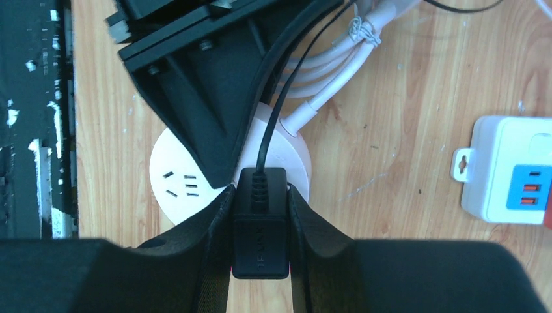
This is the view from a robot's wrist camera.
Query: Find how much deeper pixel (191, 51) is than pixel (181, 251) in this image.
Result: 6.2 cm
Query: How far is pixel (454, 99) from where the picture was taken?
Result: 22.0 cm
Query: the depth at pixel (456, 38)?
Result: 21.2 cm
Query: How do pixel (61, 150) and pixel (374, 25) compare, which is closer to the camera?
Result: pixel (374, 25)
Query: distance camera pixel (232, 44)
Result: 12.1 cm
Query: How much is the distance from pixel (61, 150) to pixel (456, 38)?
Result: 32.5 cm
